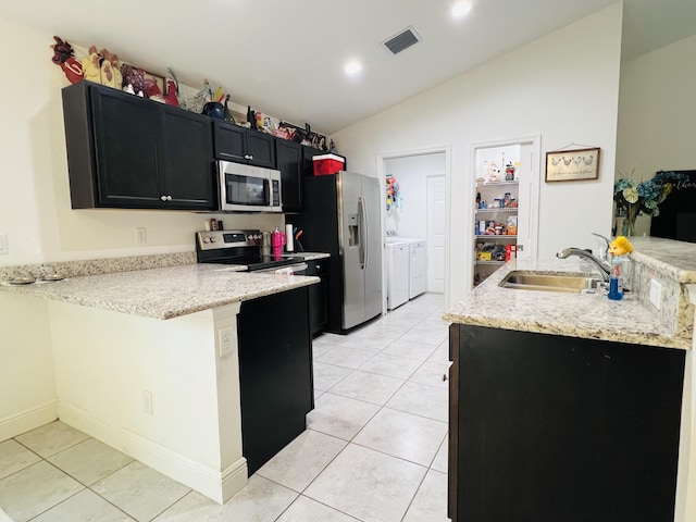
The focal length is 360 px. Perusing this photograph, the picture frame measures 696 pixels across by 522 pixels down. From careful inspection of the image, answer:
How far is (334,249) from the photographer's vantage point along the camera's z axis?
3.92 m

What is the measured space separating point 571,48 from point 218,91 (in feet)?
10.6

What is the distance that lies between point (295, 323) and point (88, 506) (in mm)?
1194

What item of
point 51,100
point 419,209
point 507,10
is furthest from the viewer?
point 419,209

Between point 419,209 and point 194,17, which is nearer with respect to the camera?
point 194,17

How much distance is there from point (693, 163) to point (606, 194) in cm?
131

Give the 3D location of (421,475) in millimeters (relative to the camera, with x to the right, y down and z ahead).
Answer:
(354, 1037, 1743)

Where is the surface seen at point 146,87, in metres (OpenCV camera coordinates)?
(-1.44, -1.24, 2.57)

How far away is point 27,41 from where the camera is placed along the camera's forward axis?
2092 mm

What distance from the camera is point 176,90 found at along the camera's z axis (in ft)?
9.07

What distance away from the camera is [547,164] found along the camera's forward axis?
11.6 feet

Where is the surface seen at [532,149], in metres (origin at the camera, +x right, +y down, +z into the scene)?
(1.85, -1.12, 3.62)

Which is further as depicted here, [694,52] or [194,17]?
[694,52]

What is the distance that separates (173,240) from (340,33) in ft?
6.93

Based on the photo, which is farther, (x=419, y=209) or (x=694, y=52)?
(x=419, y=209)

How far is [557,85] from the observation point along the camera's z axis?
3.45 metres

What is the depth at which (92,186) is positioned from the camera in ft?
7.03

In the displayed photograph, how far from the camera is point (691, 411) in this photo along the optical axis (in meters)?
0.92

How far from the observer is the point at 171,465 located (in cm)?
173

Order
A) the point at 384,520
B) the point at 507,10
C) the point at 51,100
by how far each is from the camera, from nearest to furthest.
the point at 384,520, the point at 51,100, the point at 507,10

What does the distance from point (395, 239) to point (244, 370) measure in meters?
4.23

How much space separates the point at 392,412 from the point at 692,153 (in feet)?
13.6

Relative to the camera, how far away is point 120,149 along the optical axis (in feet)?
7.38
